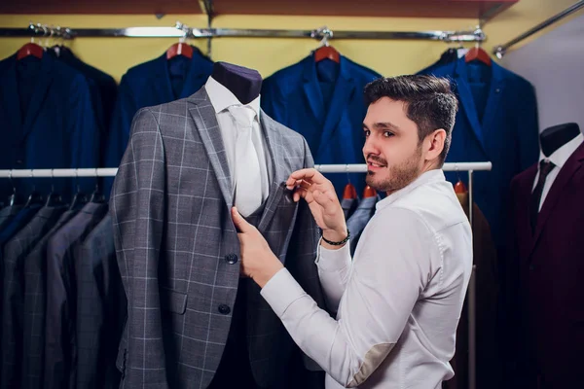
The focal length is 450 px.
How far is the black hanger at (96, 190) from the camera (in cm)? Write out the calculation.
Opposite edges: (92, 168), (96, 202)
Actual span ≈ 12.8 cm
Span in the image = sqrt((96 - 92)^2 + (202 - 168)^2) = 34 px
Distance = focal length * actual span / span in the image = 450 * 12.8 / 34 = 169.4 cm
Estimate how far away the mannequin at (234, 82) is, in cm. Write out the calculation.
Opposite edges: (211, 76), (261, 90)
Actual span ≈ 14.1 cm
Span in the image = sqrt((261 - 211)^2 + (90 - 76)^2) = 52 px
Distance = focal length * actual span / span in the image = 450 * 14.1 / 52 = 122.0 cm
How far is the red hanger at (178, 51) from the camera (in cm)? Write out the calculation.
Opposite edges: (166, 52), (193, 51)
Actual span ≈ 12.7 cm
Span in the image = sqrt((193 - 166)^2 + (52 - 51)^2) = 27 px
Distance = focal length * actual span / span in the image = 450 * 12.7 / 27 = 211.7 cm
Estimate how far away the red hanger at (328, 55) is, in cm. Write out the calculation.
Opposite edges: (313, 54), (340, 55)
Actual span ≈ 12.7 cm
Span in the image = sqrt((340 - 313)^2 + (55 - 54)^2) = 27 px
Distance = focal length * actual span / span in the image = 450 * 12.7 / 27 = 211.7 cm
